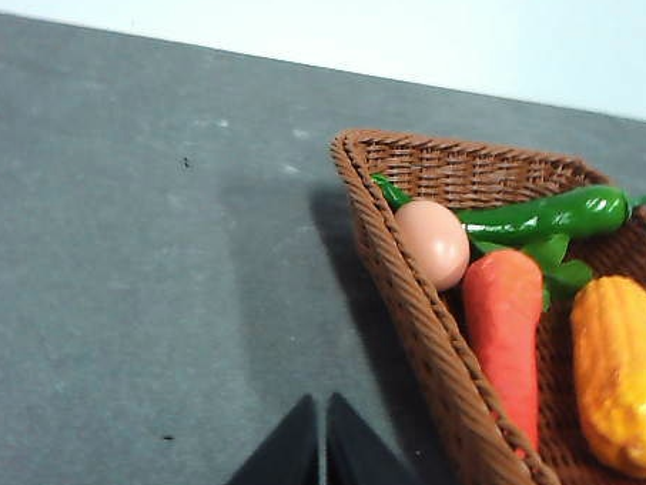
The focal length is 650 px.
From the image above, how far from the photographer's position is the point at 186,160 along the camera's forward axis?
478mm

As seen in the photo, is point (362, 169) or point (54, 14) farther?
point (54, 14)

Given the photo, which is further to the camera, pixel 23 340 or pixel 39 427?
pixel 23 340

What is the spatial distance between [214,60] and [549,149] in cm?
35.9

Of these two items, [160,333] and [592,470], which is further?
[160,333]

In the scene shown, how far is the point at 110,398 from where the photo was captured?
0.905 feet

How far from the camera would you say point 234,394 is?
0.293m

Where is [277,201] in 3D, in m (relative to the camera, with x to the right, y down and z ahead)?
(-0.032, -0.028, 0.453)

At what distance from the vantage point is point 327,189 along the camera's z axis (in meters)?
0.487

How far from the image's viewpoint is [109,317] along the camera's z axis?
0.318 m

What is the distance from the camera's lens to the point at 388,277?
31.0 cm

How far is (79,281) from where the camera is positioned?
13.20 inches

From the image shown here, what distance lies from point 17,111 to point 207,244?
0.205 m

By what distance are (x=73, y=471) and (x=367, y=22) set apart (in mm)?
592

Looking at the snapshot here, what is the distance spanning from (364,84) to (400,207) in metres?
0.347

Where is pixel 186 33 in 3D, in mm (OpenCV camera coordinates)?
(-145, -222, 695)

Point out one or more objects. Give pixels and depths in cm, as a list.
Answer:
- green pepper [539, 217]: 41.0 cm
- round pinkish-orange fruit [431, 243]: 35.4 cm
- brown wicker basket [434, 328]: 25.7 cm
- orange-yellow corn [632, 374]: 27.2 cm
- orange carrot [504, 343]: 29.8 cm

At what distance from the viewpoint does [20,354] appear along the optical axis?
11.25 inches
